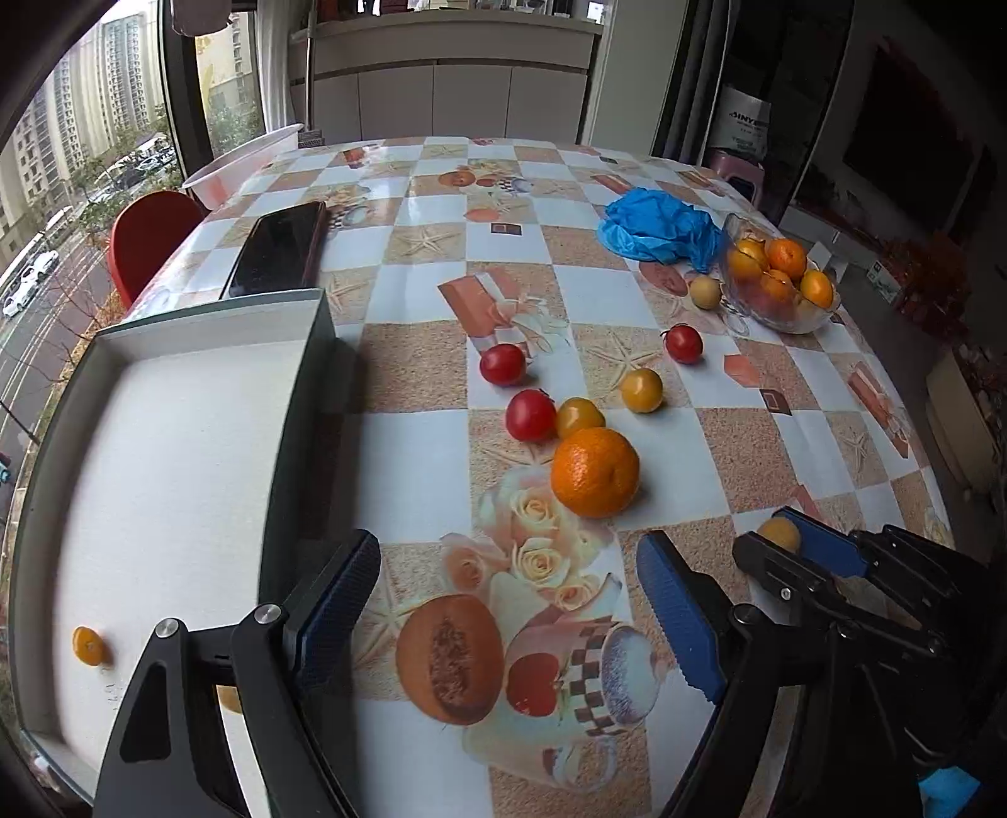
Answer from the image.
the orange at <596, 467> physical width ... 4 cm.
shallower of the orange at <596, 467> and the white tray ... The orange.
